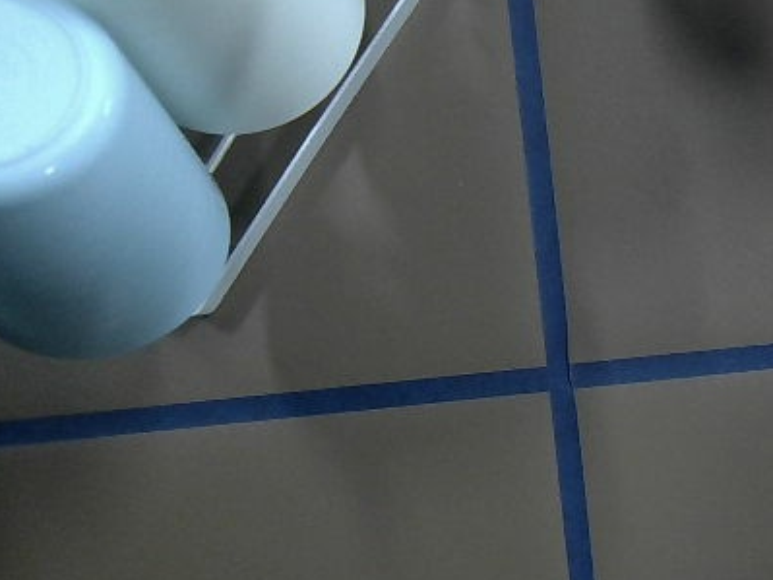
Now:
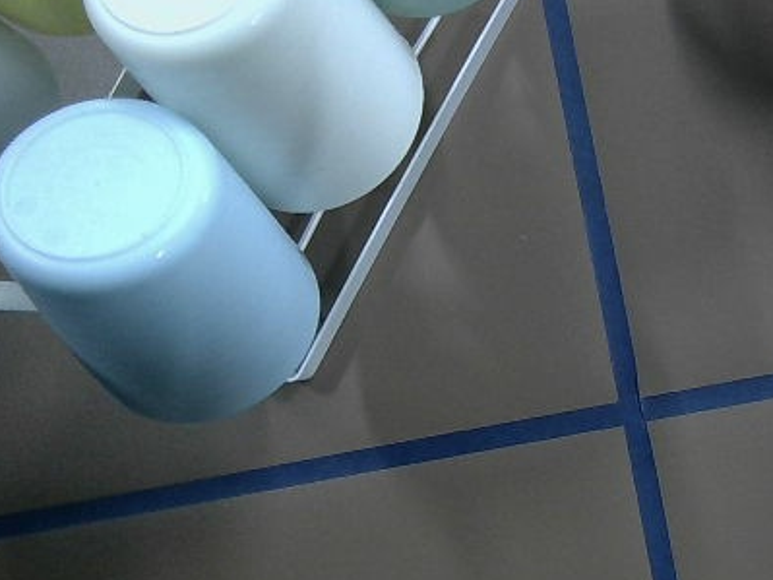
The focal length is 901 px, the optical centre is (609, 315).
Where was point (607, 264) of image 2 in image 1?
[546, 220]
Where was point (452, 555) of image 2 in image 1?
[355, 513]
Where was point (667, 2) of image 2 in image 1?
out of view
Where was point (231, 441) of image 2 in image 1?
[117, 374]
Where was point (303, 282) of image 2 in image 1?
[212, 211]
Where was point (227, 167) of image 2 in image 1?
[134, 76]
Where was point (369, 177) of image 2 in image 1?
[299, 101]
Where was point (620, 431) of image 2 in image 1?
[546, 397]
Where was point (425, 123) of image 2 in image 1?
[361, 47]
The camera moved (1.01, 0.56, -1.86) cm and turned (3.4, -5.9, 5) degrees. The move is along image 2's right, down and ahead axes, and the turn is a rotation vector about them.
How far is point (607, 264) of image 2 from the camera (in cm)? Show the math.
Same point in image 1: (546, 220)
Lens distortion: small
With the camera's turn undone = (546, 220) rotated by (-3.4, 5.9, -5) degrees = (633, 276)
Shift in x = 633 - 607 = 26 px
Pixels from centre = 633 - 609 = 24 px
Depth = (focal length * move right - pixels from centre * move ahead) / shift = (901 * 1.01 - 24 * (-1.86)) / 26 = (910.01 - (-44.64)) / 26 = 954.65 / 26 = 36.7 cm
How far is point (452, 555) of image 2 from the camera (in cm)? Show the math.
Same point in image 1: (355, 513)
Lens distortion: small
With the camera's turn undone = (355, 513) rotated by (-3.4, 5.9, -5) degrees = (470, 582)
Shift in y = 582 - 555 = 27 px
Pixels from centre = 582 - 315 = 267 px
Depth = (focal length * move down - pixels from centre * move ahead) / shift = (901 * 0.56 - 267 * (-1.86)) / 27 = (504.56 - (-496.62)) / 27 = 1001.18 / 27 = 37.1 cm
